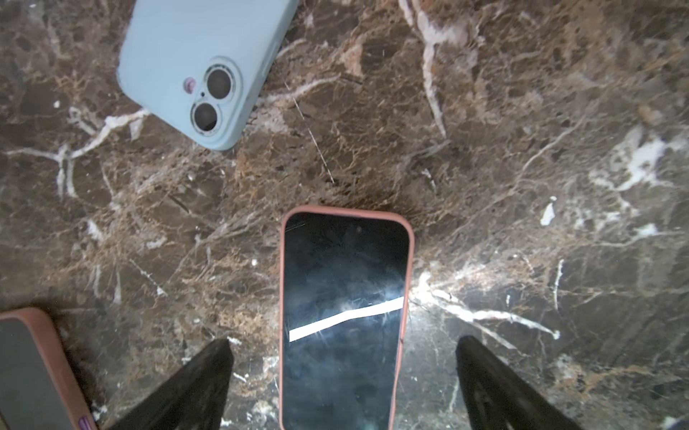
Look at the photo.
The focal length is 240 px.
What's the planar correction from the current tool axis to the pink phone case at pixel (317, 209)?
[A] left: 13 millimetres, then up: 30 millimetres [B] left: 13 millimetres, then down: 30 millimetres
[A] left: 13 millimetres, then up: 30 millimetres
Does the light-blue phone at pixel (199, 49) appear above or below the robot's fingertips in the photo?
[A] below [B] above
[B] above
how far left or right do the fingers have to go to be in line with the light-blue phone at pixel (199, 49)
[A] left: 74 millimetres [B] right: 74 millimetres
[A] left: 74 millimetres
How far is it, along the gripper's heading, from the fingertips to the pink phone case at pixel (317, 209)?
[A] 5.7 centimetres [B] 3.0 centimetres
[A] 5.7 centimetres
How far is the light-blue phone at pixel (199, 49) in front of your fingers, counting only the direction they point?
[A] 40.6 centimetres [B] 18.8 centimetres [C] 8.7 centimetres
[C] 8.7 centimetres
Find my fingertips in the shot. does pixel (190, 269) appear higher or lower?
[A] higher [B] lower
[A] higher
